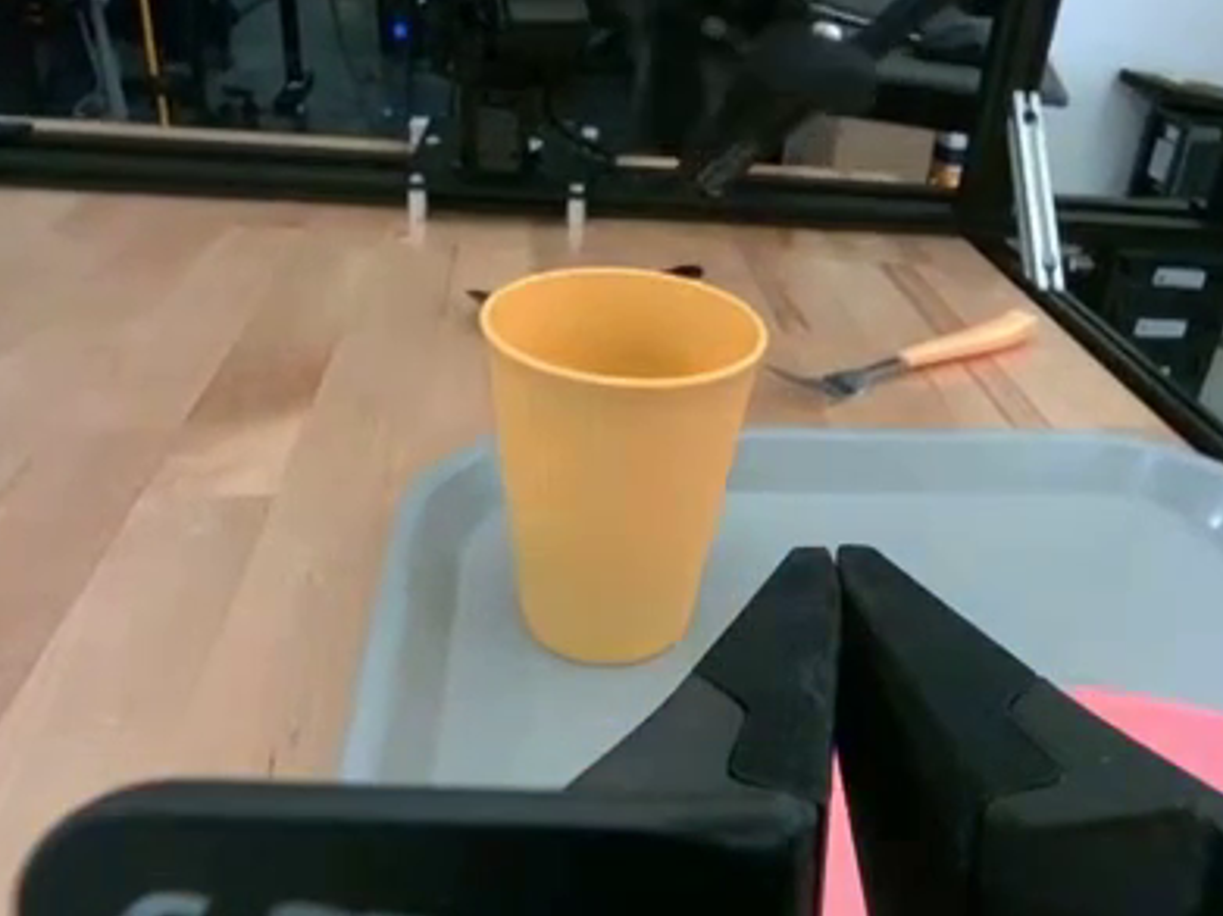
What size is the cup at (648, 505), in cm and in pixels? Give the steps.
True size ~ 12.3 cm
Endpoints: (615, 267), (668, 648)
Apparent size = sqrt((668 - 615)**2 + (648 - 267)**2) = 385 px
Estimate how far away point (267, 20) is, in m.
3.084
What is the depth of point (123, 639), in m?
0.307
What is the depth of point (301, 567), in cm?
34.7
